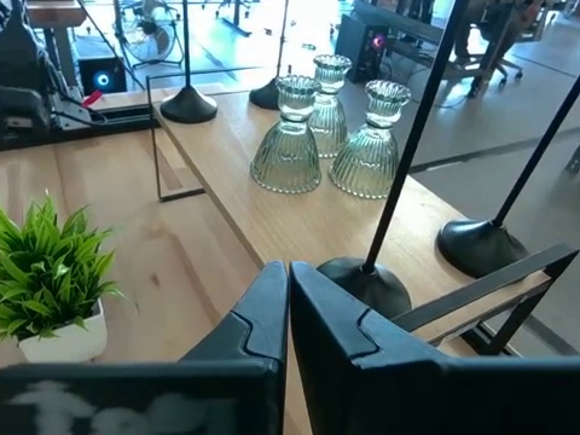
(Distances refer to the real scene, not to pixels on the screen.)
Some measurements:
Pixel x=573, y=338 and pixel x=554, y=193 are 113.4cm apart.
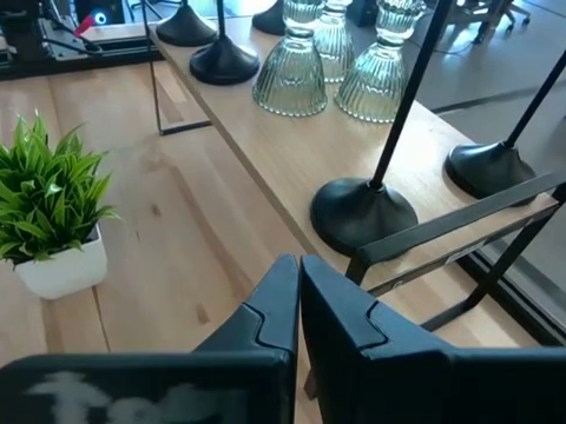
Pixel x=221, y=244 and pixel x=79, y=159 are 16.7cm apart.
